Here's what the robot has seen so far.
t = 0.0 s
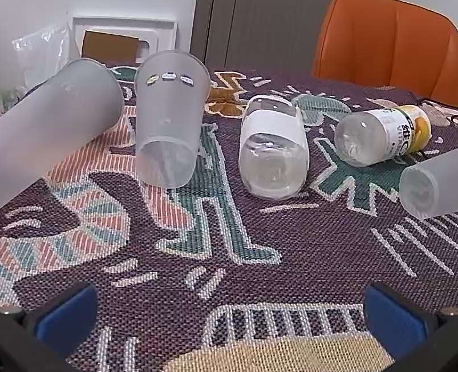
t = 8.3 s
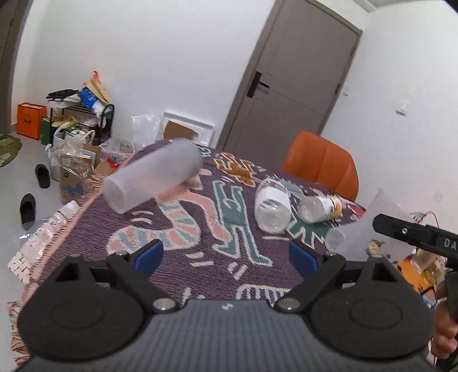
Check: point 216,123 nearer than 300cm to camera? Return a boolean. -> True
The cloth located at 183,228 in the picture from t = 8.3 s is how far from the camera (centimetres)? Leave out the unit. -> 31.5
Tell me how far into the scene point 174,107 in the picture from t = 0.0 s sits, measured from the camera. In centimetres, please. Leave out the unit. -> 38.7
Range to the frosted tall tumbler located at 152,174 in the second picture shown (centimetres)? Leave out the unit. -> 32.1
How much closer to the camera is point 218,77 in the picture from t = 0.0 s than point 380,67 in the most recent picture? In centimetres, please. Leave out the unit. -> 46.7
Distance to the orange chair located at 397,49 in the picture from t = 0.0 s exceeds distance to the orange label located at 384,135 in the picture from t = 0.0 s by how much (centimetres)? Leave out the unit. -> 52.4
